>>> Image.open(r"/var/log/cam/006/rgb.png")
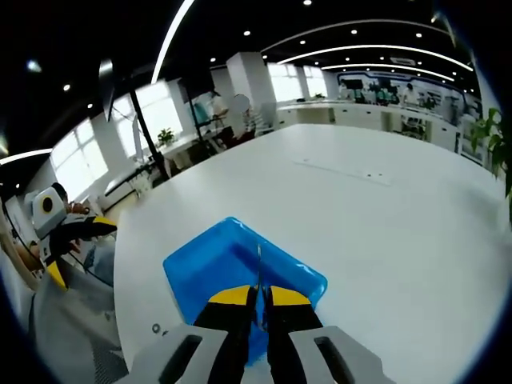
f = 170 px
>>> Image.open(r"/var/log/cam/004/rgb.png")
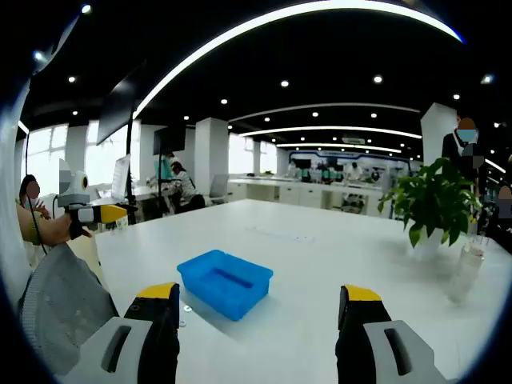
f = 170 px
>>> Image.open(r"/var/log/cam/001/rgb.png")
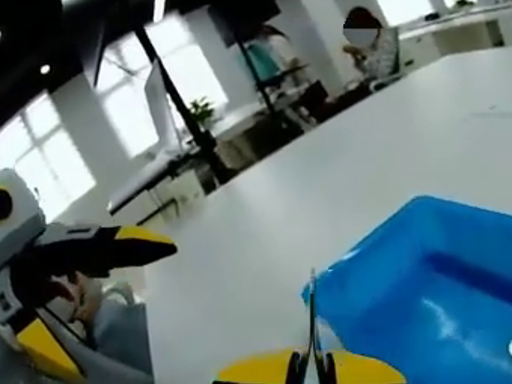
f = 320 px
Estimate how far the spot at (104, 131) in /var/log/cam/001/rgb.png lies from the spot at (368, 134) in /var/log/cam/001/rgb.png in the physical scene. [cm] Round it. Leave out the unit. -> 410
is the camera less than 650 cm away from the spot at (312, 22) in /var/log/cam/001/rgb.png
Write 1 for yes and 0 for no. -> 1
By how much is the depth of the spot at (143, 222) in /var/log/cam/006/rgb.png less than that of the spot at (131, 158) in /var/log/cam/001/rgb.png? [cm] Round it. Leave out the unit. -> 364
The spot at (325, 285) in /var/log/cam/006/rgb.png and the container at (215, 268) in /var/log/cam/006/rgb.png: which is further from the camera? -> container at (215, 268) in /var/log/cam/006/rgb.png
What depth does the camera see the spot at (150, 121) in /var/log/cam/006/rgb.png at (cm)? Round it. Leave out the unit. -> 309
